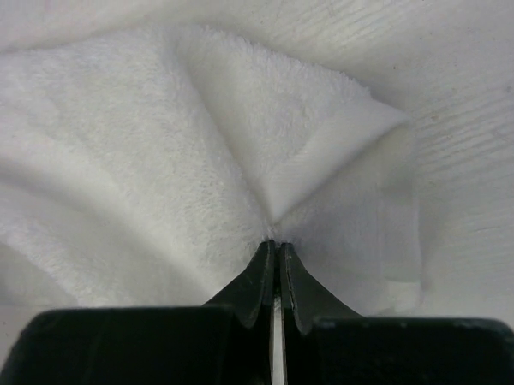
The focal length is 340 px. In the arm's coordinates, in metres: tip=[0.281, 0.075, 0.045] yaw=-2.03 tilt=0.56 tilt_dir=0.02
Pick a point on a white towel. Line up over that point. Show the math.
White towel: pixel (166, 147)
Spot straight below the gripper: (288, 232)
Error right in the picture ≈ -0.062 m
Error up in the picture ≈ 0.040 m
Picture right, in the arm's axes = (cos(yaw), sin(yaw)) = (cos(-2.03), sin(-2.03)) = (-0.443, -0.896)
Picture up, in the arm's axes = (-sin(yaw), cos(yaw)) = (0.896, -0.443)
Move = error right × picture right + error up × picture up = -0.062 × (-0.443, -0.896) + 0.040 × (0.896, -0.443) = (0.063, 0.038) m
New position = tip + move = (0.281, 0.075) + (0.063, 0.038) = (0.344, 0.113) m
Distance to move = √(0.063² + 0.038²) = 0.074 m
Lined up before moving (within 0.02 m)? 0.074 ≥ 0.02, so no
